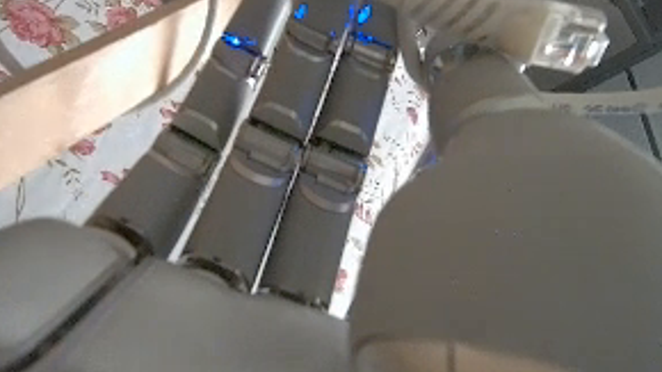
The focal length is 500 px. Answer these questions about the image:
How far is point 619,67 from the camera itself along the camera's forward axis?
2.205 meters

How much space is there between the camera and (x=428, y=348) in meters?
0.055

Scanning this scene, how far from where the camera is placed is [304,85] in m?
0.117

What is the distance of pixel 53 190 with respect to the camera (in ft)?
1.580

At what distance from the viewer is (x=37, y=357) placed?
2.23 inches

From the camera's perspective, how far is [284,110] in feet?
0.369

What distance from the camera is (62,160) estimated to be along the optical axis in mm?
499
